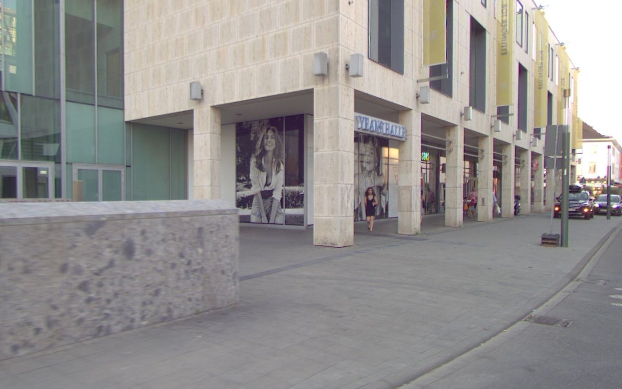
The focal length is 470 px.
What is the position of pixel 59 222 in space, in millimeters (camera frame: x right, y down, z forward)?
(-2449, 262, 4352)

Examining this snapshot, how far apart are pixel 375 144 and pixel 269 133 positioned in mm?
5744

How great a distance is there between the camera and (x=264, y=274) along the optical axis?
8.57 m

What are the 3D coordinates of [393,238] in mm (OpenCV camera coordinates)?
(2485, 1286, 14860)

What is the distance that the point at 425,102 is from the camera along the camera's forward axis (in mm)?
17750

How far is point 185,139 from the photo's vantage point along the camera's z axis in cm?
2084

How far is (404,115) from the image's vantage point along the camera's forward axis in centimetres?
1713

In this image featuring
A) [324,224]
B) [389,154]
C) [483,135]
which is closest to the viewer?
[324,224]

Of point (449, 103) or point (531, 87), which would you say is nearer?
point (449, 103)

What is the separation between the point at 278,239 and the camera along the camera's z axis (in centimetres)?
1387

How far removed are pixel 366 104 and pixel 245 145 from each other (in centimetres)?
523

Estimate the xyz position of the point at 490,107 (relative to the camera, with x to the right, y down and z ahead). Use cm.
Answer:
(881, -419, 2502)

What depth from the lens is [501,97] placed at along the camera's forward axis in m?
25.4

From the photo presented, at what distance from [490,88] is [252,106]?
1403 centimetres

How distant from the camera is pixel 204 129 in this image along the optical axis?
15.7m

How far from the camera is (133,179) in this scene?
18605 mm

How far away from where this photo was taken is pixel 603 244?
15.0 meters

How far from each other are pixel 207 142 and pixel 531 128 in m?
25.3

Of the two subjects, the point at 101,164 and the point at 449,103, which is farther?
the point at 449,103

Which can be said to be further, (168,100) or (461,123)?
(461,123)

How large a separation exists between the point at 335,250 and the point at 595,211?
88.1 ft

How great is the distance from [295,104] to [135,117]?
21.6 feet

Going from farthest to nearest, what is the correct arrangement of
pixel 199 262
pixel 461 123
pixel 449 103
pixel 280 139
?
1. pixel 461 123
2. pixel 449 103
3. pixel 280 139
4. pixel 199 262
